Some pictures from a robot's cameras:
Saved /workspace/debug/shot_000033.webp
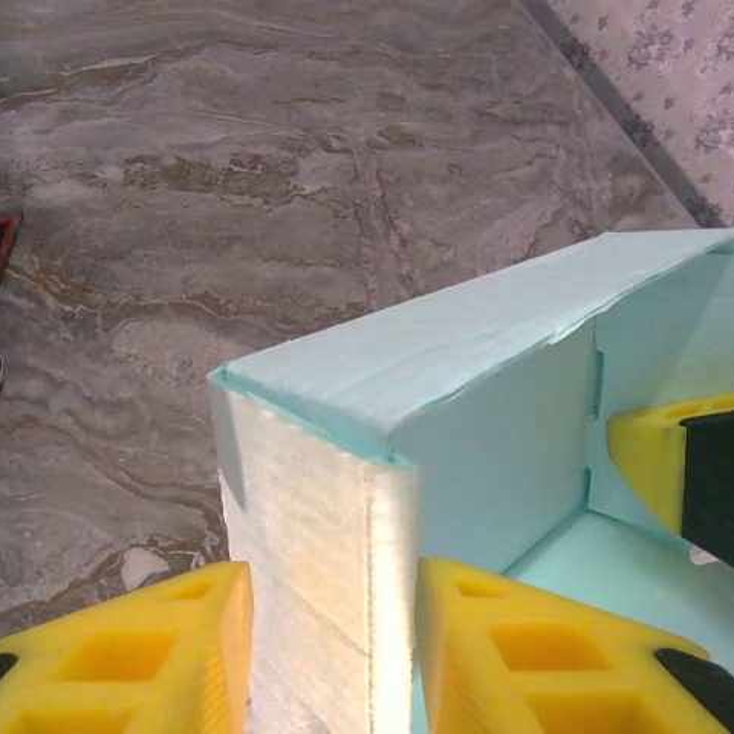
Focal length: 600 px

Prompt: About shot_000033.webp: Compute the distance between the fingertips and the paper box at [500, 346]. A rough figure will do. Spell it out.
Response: Five centimetres

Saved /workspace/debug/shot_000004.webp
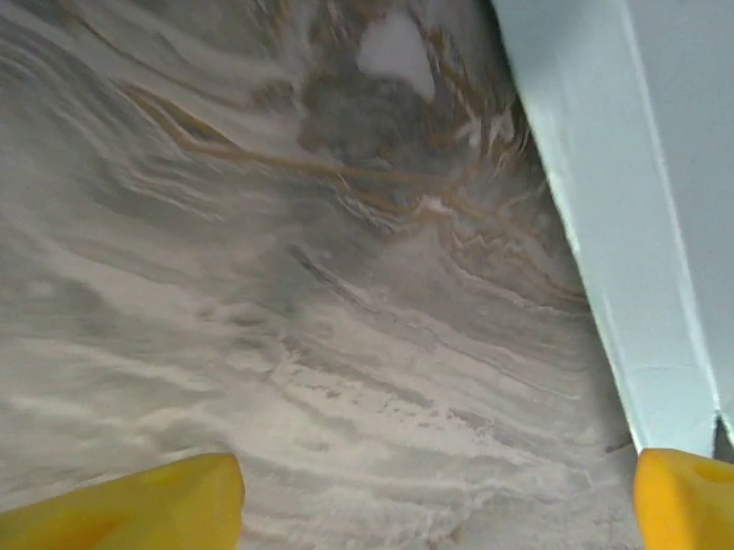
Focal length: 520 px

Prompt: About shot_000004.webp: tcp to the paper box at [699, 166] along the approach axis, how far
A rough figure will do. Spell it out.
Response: Ten centimetres

